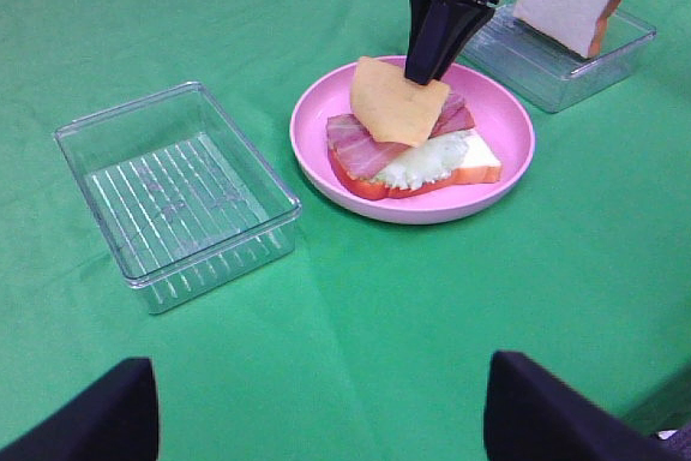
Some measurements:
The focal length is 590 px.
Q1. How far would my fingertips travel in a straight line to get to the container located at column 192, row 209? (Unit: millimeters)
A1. 396 mm.

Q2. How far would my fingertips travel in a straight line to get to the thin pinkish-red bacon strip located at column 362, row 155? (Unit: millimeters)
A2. 392 mm.

